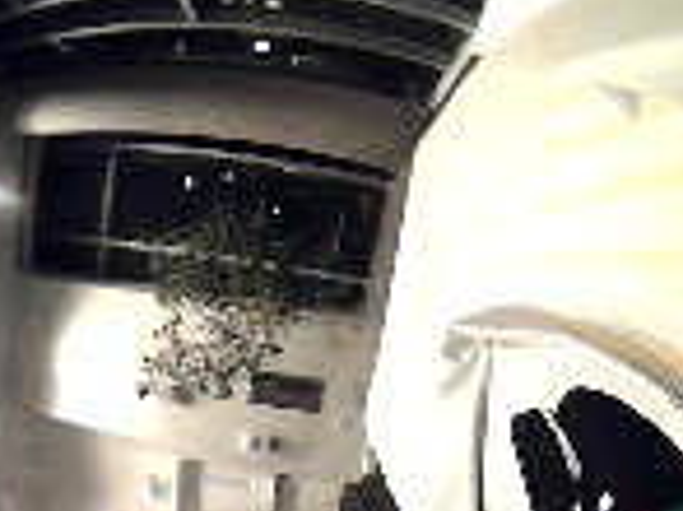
1. What's the distance to point 643,229 from the camera position?
(1) 1.03m
(2) 0.22m
(3) 0.62m
(4) 0.37m
2
2. Which one is closer up, point 490,76 or point 109,257?
(1) point 109,257
(2) point 490,76
2
3. what is distance of point 499,299 to the camera
(1) 0.09m
(2) 0.20m
(3) 0.91m
(4) 0.42m
4
